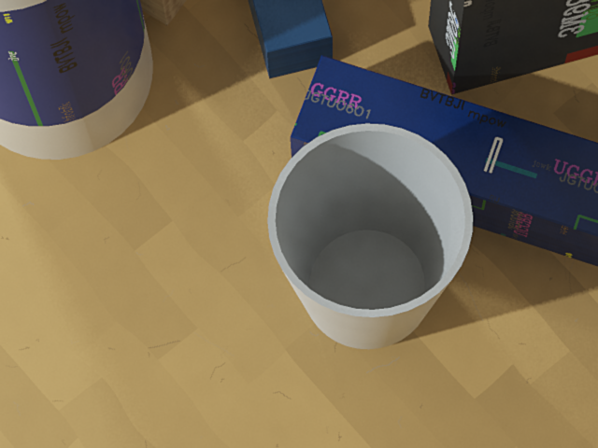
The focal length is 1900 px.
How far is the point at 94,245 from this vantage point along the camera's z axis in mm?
844

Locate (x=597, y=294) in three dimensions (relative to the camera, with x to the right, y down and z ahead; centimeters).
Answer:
(13.1, 3.1, 83.2)

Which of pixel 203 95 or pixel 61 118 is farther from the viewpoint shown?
pixel 203 95

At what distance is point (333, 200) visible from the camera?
806mm

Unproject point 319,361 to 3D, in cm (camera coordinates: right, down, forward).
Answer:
(0.9, 6.0, 82.5)

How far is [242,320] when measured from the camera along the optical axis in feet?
2.73

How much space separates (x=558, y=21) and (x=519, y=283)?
0.12 metres

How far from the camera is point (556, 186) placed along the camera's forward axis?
2.652 feet

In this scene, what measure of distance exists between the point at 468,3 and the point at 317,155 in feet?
0.29

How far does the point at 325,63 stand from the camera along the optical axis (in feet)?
2.72

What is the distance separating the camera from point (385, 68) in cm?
86.9

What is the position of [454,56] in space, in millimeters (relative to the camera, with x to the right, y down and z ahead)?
(68, -73, 828)

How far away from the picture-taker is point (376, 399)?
81.9 centimetres

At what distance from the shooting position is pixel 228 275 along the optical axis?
838 mm

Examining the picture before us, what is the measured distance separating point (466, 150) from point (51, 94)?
178mm

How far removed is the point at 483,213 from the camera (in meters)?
0.82

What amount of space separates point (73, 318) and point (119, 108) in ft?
0.31

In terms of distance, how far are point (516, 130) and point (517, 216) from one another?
0.04m

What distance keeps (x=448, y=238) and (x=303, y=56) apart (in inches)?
4.96
